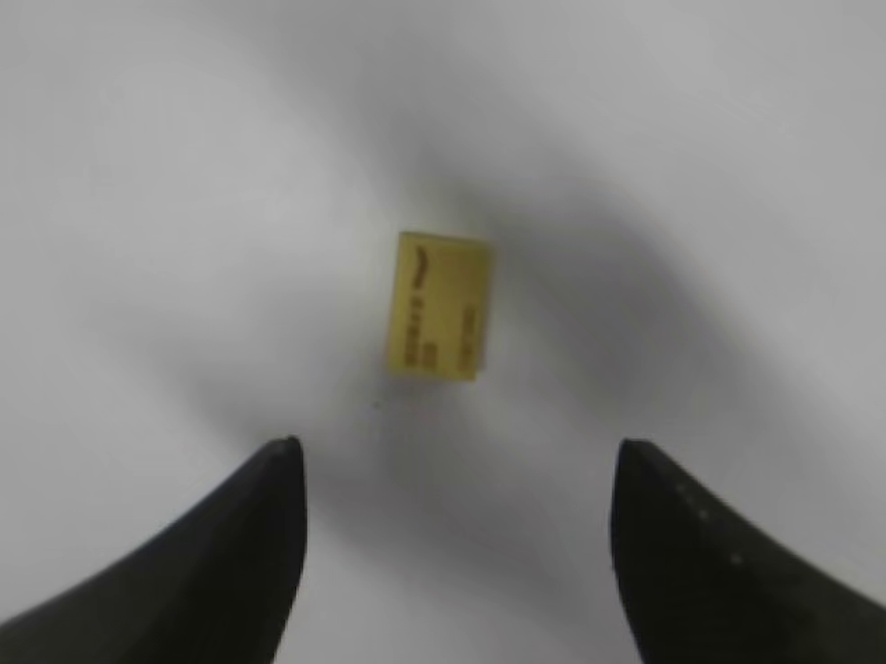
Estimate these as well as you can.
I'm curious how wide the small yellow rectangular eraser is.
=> about 2.1 centimeters
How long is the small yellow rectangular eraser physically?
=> about 3.2 centimeters
